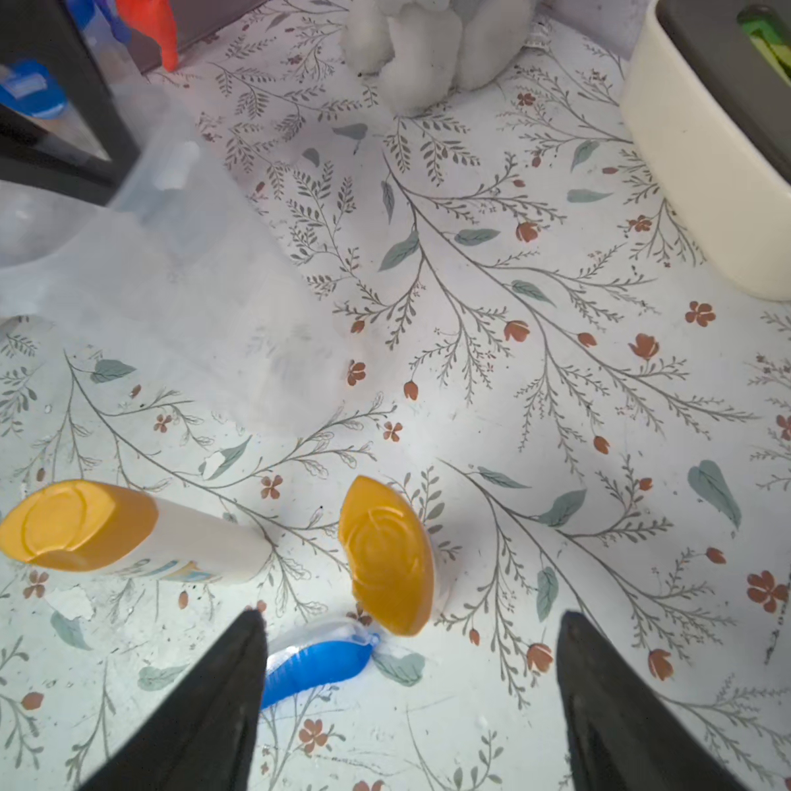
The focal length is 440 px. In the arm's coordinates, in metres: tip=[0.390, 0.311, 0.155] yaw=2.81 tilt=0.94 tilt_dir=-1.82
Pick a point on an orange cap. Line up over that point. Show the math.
Orange cap: at (387, 555)
Where the gripper would land: (444, 635)
Offset right in the image ≈ -0.008 m
Offset up in the image ≈ 0.018 m
Image right, in the arm's axes = (cos(yaw), sin(yaw)) = (cos(2.81), sin(2.81)) = (-0.946, 0.326)
Image up, in the arm's axes = (-sin(yaw), cos(yaw)) = (-0.326, -0.946)
Move = offset right × image right + offset up × image up = -0.008 × (-0.946, 0.326) + 0.018 × (-0.326, -0.946) = (0.002, -0.020) m
Target = tip + move = (0.390, 0.311) + (0.002, -0.020) = (0.392, 0.291) m
Distance to move = √(0.002² + (-0.020)²) = 0.02010 m
Lined up before moving (within 0.02 m)? 0.02010 ≥ 0.02, so no
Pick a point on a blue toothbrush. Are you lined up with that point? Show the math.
Blue toothbrush: at (317, 661)
Where the gripper would land: (444, 635)
Offset right in the image ≈ -0.058 m
Offset up in the image ≈ -0.010 m
Image right, in the arm's axes = (cos(yaw), sin(yaw)) = (cos(2.81), sin(2.81)) = (-0.946, 0.326)
Image up, in the arm's axes = (-sin(yaw), cos(yaw)) = (-0.326, -0.946)
Move = offset right × image right + offset up × image up = -0.058 × (-0.946, 0.326) + (-0.010) × (-0.326, -0.946) = (0.058, -0.009) m
Target = tip + move = (0.390, 0.311) + (0.058, -0.009) = (0.448, 0.302) m
Distance to move = √(0.058² + (-0.009)²) = 0.059 m
Lined up (within 0.02 m)? 0.059 ≥ 0.02, so no
